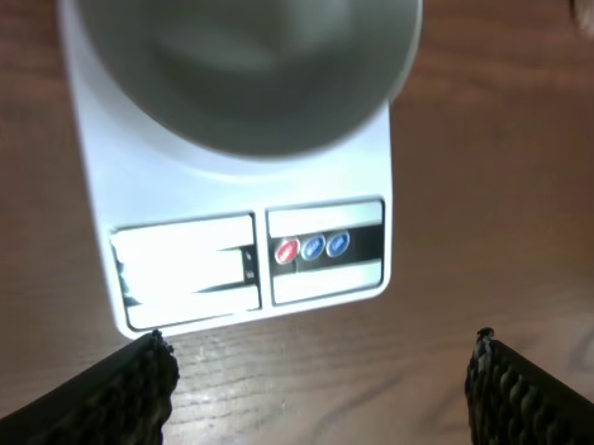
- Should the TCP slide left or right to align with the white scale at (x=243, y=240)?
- left
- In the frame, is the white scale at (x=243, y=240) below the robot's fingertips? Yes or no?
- no
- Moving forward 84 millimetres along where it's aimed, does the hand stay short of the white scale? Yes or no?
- yes
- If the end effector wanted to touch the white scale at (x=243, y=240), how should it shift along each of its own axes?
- 41 millimetres left, then 31 millimetres down, then 114 millimetres forward
